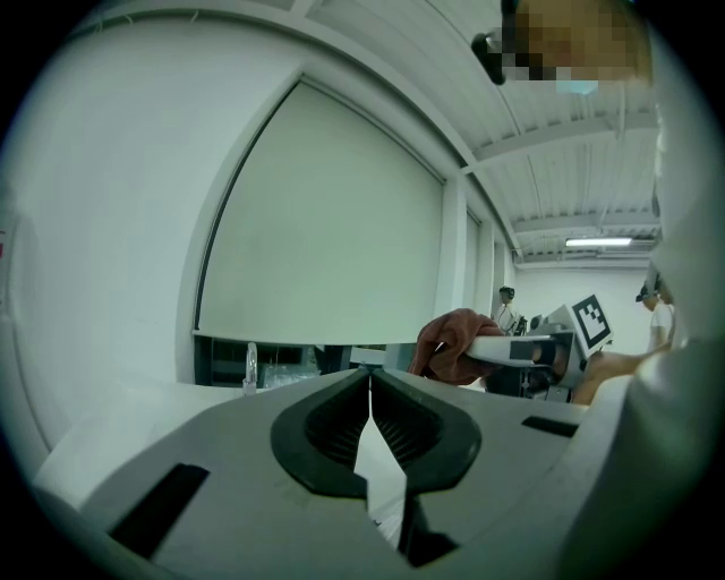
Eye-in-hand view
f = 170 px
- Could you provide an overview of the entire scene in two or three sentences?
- The scene is a white-walled indoor space with exposed ceiling beams, a ceiling light and a large pale blind covering a window. Dark gripper jaws occupy the foreground, while a reddish-brown cloth and a white device bearing a black-and-white square marker appear to the right. A person with a pixelated face is partly visible at the top right, and another person stands in the background.
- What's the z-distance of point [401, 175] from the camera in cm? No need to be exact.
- Close to 111 cm.
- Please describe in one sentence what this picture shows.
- A wide-angle view from a gripper shows a white room with a large window blind, a second gripper-like device beside a reddish-brown cloth, and people at the right.
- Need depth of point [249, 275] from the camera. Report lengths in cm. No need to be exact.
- Maybe 63 cm.
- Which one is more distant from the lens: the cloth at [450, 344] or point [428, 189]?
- Point [428, 189] is further.
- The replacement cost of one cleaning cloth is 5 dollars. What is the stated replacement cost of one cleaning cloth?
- 5 dollars
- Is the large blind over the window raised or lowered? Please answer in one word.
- Lowered
